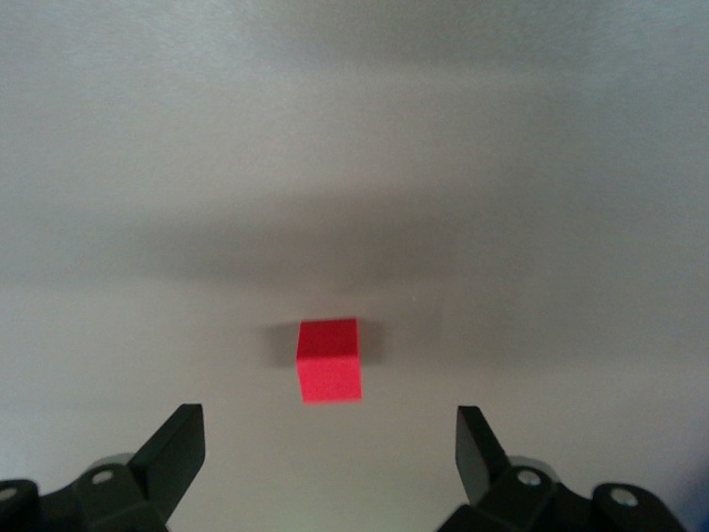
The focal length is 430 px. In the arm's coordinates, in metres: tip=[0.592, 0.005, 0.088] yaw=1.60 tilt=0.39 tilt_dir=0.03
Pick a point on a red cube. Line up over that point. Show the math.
Red cube: pixel (329, 359)
Going straight down, the gripper lands at: (338, 300)
Error right in the picture ≈ -0.004 m
Error up in the picture ≈ -0.016 m
Picture right, in the arm's axes = (cos(yaw), sin(yaw)) = (cos(1.60), sin(1.60)) = (-0.029, 1.000)
Picture up, in the arm's axes = (-sin(yaw), cos(yaw)) = (-1.000, -0.029)
Move = error right · picture right + error up · picture up = -0.004 · (-0.029, 1.000) + (-0.016) · (-1.000, -0.029) = (0.016, -0.004) m
New position = tip + move = (0.592, 0.005) + (0.016, -0.004) = (0.608, 0.001) m
Distance to move = √(0.016² + (-0.004)²) = 0.016 m
Lined up before moving (within 0.02 m)? 0.016 < 0.02, so yes
